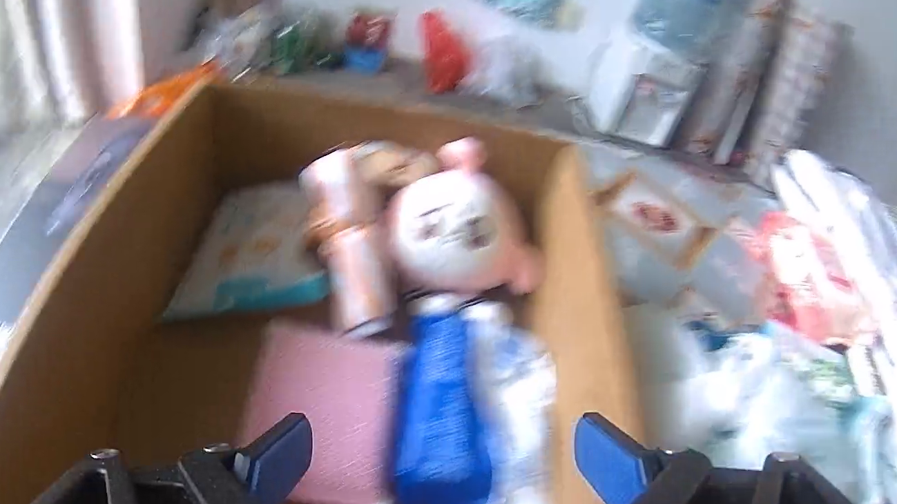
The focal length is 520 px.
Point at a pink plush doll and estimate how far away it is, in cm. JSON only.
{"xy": [456, 227], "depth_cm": 35.2}
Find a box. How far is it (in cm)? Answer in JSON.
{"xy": [91, 373], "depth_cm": 23.8}
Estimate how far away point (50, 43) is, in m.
0.97
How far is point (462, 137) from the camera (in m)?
0.38
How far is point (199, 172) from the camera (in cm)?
35.7
